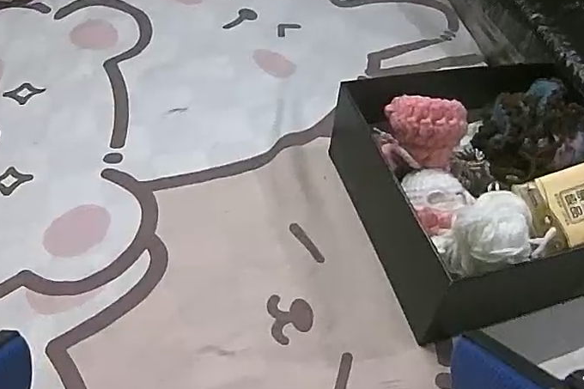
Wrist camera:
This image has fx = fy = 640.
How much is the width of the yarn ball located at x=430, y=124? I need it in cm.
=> My estimate is 5 cm.
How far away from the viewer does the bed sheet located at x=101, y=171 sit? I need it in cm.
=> Around 47 cm.
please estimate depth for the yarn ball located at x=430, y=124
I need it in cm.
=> Estimated at 39 cm.
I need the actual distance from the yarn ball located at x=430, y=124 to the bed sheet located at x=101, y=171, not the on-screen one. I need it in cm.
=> About 24 cm apart.
